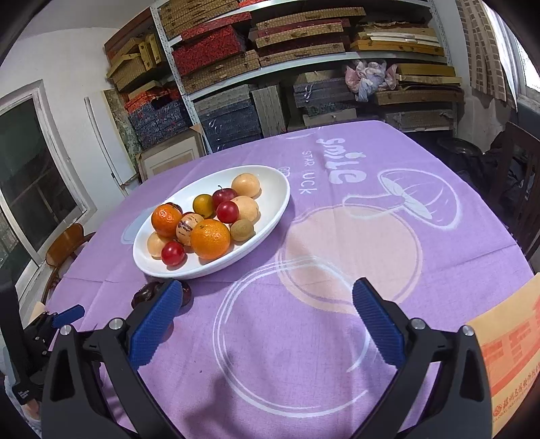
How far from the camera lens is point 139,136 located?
141.7 centimetres

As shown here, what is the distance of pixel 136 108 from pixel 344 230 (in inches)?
71.87

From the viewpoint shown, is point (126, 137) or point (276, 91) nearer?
point (276, 91)

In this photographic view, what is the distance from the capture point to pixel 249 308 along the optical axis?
7.32 inches

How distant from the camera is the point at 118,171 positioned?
4.208ft

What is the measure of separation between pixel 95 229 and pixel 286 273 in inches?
58.39

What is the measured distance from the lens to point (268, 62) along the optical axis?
0.98 m

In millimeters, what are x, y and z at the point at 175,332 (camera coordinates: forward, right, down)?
(181, -96, 116)

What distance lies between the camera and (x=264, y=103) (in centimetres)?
118.5

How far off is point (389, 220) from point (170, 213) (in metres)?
0.28

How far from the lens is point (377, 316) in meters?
0.08

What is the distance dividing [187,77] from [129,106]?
0.67 metres

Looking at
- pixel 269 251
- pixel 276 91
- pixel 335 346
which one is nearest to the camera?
pixel 335 346

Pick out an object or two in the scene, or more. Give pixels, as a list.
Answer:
- orange envelope [510,355]
- bowl [280,203]

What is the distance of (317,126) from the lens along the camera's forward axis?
1179mm

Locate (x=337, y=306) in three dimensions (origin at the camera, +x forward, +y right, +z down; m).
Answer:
(0.161, 0.061, 0.072)

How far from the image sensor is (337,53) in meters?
0.88

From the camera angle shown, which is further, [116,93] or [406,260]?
[116,93]
